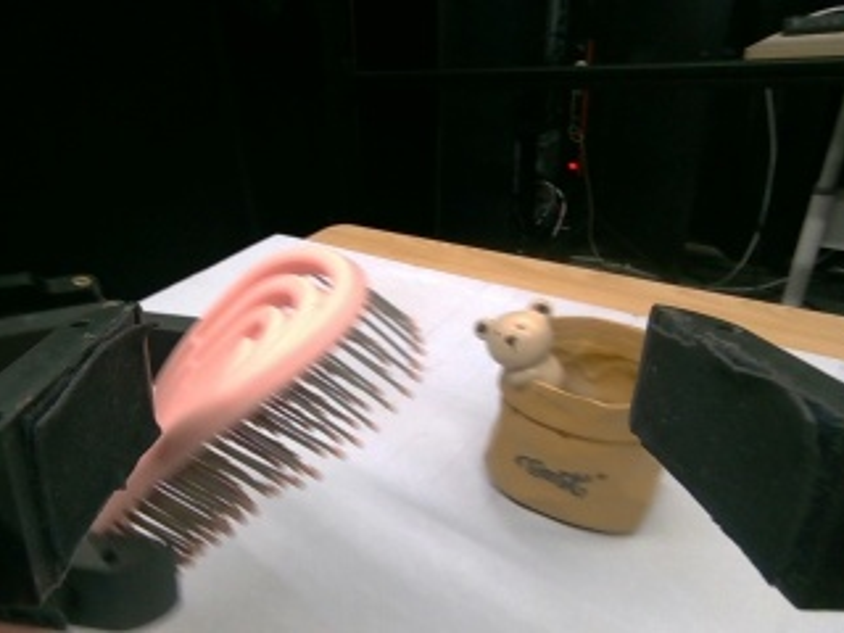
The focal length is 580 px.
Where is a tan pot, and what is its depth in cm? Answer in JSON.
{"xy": [573, 468], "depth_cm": 24.6}
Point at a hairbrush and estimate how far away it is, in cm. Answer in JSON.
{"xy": [280, 373], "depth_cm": 11.6}
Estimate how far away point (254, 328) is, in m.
0.14
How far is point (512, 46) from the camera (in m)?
1.62
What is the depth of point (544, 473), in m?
0.26
